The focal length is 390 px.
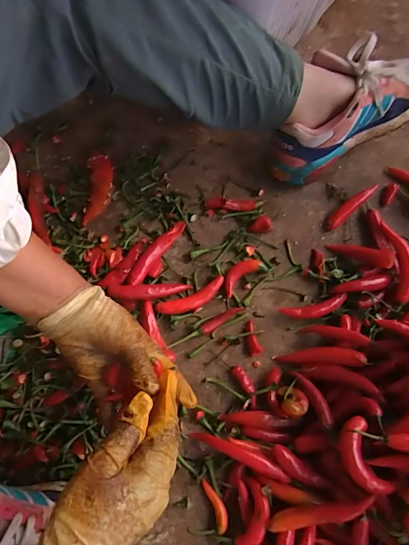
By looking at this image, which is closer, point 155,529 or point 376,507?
point 376,507

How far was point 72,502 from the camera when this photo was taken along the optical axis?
26.9 cm

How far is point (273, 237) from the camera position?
53.0 cm

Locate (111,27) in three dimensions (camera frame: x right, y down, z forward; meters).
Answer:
(-0.078, -0.207, 0.329)

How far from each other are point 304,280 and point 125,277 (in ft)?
0.754

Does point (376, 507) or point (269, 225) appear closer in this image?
point (376, 507)

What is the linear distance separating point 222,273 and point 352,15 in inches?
19.65

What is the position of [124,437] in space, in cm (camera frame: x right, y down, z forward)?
(-6.2, 12.7, 30.2)

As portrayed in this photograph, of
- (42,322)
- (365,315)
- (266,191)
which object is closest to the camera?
(42,322)

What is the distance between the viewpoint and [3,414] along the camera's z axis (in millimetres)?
425

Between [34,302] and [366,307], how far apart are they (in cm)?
38.5

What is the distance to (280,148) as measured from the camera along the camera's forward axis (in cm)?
50.2

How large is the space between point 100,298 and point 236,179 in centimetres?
28.3

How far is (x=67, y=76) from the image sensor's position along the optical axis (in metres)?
0.358

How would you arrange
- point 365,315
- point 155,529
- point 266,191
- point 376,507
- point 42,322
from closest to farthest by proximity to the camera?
1. point 42,322
2. point 376,507
3. point 155,529
4. point 365,315
5. point 266,191

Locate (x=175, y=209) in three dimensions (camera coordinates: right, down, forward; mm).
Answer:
(-39, -86, 530)

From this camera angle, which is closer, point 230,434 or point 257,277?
point 230,434

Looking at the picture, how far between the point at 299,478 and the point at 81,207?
1.393 ft

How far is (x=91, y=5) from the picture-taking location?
31.4cm

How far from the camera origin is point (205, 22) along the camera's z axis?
1.216ft

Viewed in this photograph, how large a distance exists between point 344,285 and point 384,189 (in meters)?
0.167

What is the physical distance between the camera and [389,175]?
562mm

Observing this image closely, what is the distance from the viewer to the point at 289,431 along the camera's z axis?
1.469 ft
